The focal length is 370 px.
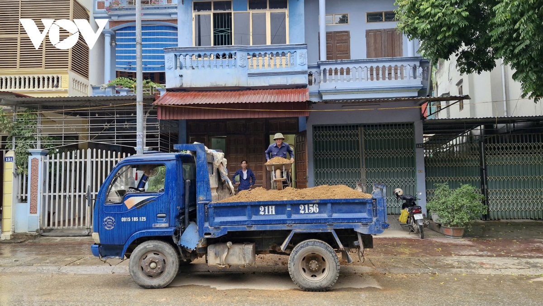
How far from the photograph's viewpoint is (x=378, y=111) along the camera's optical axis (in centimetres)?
1091

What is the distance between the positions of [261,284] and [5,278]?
4516 mm

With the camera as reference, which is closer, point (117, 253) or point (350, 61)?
point (117, 253)

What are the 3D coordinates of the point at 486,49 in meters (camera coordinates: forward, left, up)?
(8.70, -5.10, 2.46)

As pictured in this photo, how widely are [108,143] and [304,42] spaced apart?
253 inches

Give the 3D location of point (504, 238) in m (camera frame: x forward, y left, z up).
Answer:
(8.89, -5.64, -2.06)

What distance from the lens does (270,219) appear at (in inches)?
207

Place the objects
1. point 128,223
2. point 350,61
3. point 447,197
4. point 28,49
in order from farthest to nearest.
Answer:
point 28,49
point 350,61
point 447,197
point 128,223

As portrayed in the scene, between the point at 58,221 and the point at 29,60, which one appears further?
the point at 29,60

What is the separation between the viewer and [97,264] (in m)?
7.06

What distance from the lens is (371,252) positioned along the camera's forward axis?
25.0ft

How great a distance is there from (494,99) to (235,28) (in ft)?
33.7

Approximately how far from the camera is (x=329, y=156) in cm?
1116

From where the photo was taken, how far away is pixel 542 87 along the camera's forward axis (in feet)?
24.4

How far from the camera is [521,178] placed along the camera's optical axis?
35.4ft

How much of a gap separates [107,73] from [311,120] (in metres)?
8.67

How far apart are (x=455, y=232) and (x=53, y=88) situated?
43.2 ft

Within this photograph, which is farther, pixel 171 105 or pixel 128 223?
pixel 171 105

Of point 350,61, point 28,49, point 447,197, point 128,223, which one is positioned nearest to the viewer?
point 128,223

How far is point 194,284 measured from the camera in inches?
226

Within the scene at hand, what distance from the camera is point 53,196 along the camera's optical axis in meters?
9.73

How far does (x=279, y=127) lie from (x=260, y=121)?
0.60 metres

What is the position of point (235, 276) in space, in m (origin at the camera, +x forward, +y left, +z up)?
(6.20, 0.60, -2.09)
